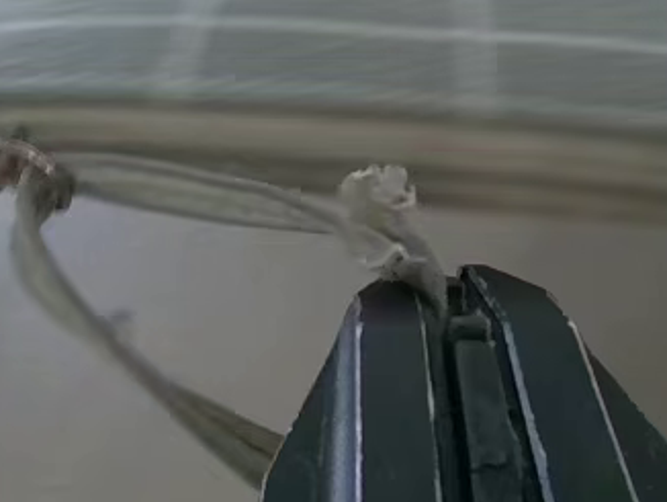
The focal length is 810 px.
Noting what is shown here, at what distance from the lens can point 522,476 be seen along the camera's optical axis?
62mm

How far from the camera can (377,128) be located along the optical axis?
0.10 meters

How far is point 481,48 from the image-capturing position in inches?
4.43

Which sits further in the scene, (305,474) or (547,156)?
(547,156)

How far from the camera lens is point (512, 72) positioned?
0.11m

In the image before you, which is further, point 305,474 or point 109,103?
point 109,103

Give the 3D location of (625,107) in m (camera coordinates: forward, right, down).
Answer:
(0.100, 0.037, -0.018)

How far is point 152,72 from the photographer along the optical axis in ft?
0.37

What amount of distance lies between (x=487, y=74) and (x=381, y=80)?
0.01m

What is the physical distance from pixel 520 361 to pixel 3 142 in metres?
0.08

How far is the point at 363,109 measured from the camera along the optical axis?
10.2 cm

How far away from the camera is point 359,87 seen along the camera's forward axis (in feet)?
0.35

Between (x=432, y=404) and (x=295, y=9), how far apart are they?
7.7 centimetres

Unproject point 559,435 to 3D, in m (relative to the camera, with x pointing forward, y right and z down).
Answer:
(0.064, 0.018, 0.015)

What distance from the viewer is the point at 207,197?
105 mm

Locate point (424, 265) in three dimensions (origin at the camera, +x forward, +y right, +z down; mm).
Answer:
(90, 10, 2)

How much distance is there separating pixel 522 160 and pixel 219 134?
0.126ft

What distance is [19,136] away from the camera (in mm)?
111
